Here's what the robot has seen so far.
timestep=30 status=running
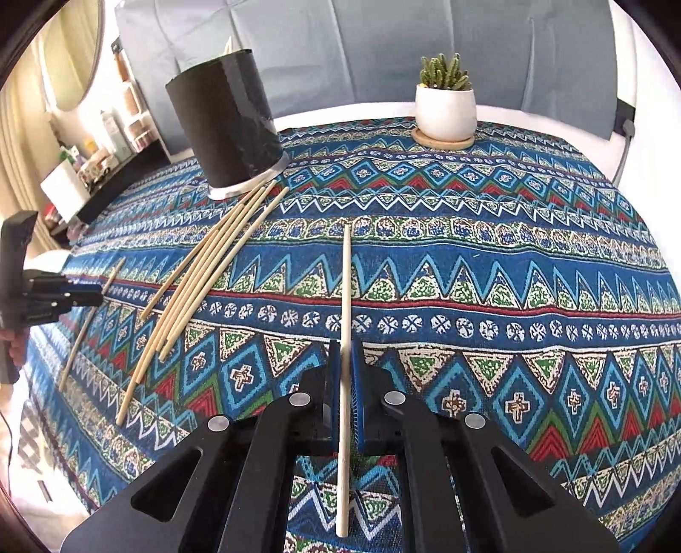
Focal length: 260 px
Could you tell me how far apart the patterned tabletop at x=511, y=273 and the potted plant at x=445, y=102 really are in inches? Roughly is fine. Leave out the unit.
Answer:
8
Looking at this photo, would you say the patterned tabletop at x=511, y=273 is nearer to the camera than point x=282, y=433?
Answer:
no
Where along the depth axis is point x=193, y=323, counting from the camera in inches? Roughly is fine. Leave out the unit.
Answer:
6
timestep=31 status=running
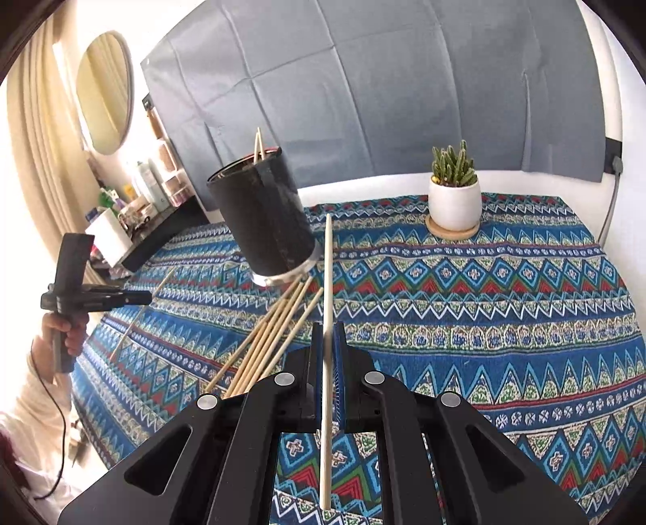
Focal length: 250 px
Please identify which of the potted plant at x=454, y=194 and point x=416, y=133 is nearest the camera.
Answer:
potted plant at x=454, y=194
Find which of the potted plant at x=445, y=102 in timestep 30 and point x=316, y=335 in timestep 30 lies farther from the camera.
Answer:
potted plant at x=445, y=102 in timestep 30
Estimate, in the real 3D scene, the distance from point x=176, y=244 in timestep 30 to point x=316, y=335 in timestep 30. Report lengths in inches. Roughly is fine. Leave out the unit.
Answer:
8
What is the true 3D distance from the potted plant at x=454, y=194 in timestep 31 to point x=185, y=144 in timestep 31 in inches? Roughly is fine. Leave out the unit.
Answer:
29
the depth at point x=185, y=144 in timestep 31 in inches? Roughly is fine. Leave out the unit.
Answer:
24
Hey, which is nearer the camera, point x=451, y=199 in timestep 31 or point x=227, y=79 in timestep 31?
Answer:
point x=451, y=199 in timestep 31
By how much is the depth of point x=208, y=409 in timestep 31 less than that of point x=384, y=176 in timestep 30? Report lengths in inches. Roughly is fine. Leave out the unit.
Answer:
7
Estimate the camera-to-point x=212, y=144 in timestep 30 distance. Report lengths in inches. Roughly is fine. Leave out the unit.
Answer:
9
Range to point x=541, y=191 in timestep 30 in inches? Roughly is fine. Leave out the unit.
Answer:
8
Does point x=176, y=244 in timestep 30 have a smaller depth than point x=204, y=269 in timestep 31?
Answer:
yes
